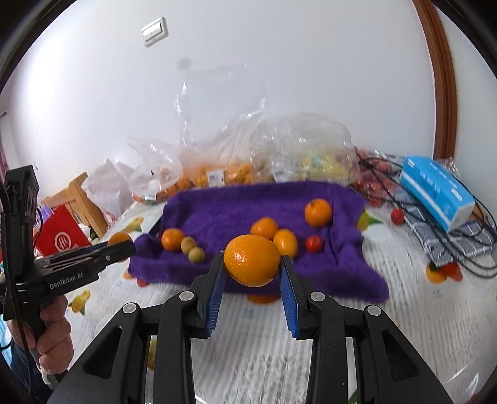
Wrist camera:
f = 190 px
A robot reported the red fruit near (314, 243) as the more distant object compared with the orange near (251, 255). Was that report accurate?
Yes.
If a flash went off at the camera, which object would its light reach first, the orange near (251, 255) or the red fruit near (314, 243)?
The orange.
